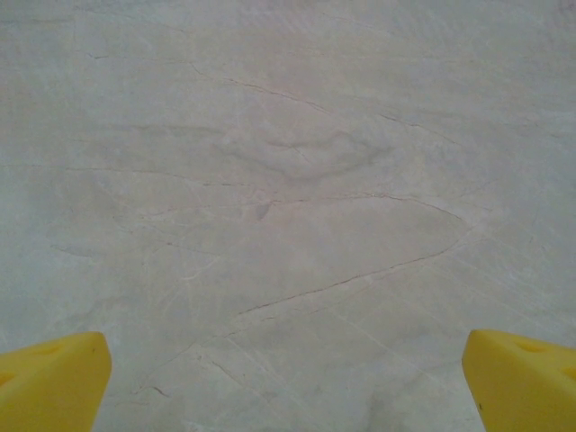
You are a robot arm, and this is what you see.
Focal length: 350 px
Estimate the distance from the camera to the point at (179, 27). Measure in centimeters. Leave out the unit.
27
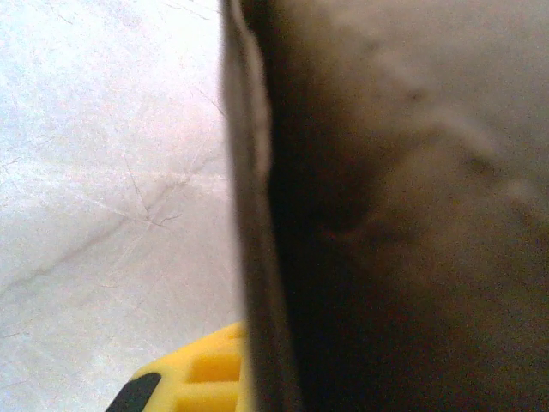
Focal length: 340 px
Estimate the distance from the camera to the point at (146, 77). Measure in centimeters. Leave out the unit.
15
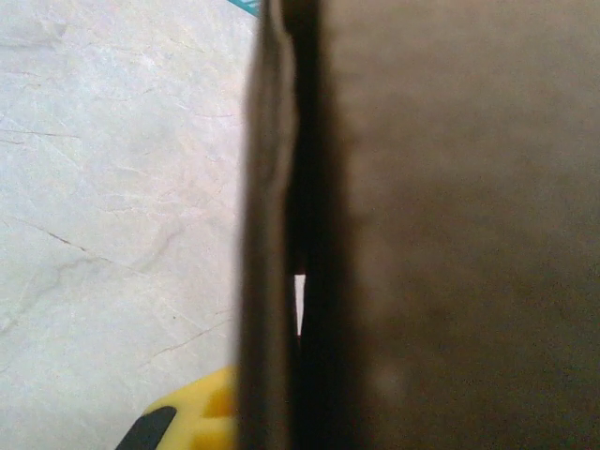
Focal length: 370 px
Estimate the distance from the camera to the point at (24, 273). Measure in centimeters. Leave out the unit.
16
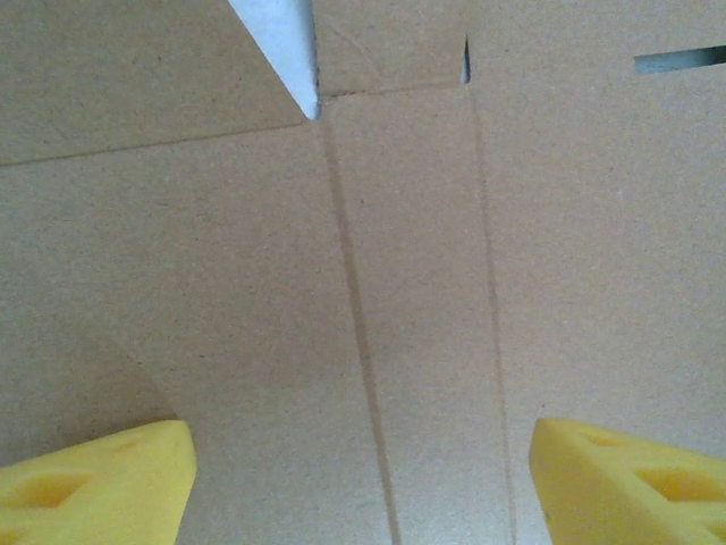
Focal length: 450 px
Estimate the distance from the camera to the point at (431, 199). Measure in centimeters. Leave out the unit.
10
